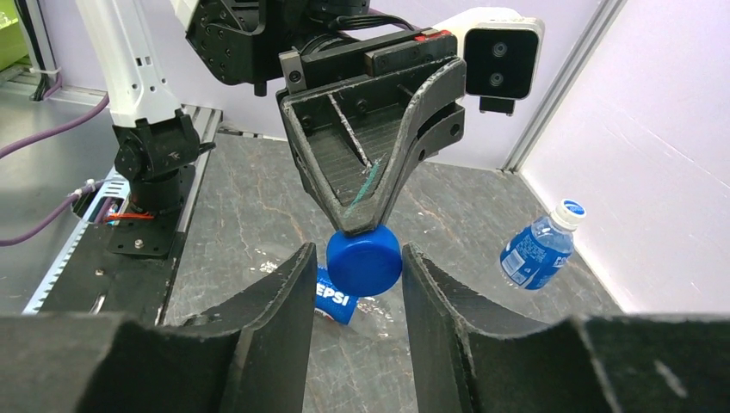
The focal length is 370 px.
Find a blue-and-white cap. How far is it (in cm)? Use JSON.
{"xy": [569, 212], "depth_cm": 41.0}
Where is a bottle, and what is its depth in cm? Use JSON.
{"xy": [533, 257], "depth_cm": 43.9}
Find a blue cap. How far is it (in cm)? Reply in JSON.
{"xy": [363, 255], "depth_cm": 14.0}
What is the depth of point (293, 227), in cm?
57.3
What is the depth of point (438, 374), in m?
0.075
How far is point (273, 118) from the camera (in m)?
0.804
